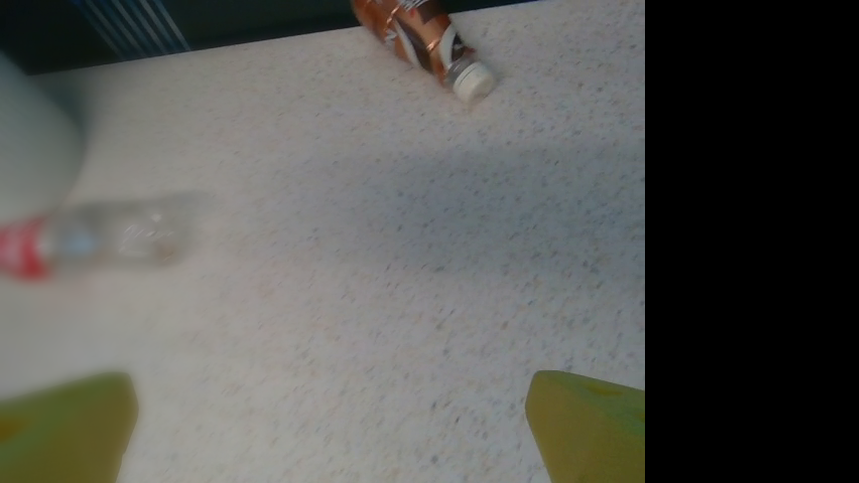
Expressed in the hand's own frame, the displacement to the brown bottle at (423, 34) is 84 millimeters right, 86 millimeters up and 319 millimeters forward.
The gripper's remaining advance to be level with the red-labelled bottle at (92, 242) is 238 millimeters.
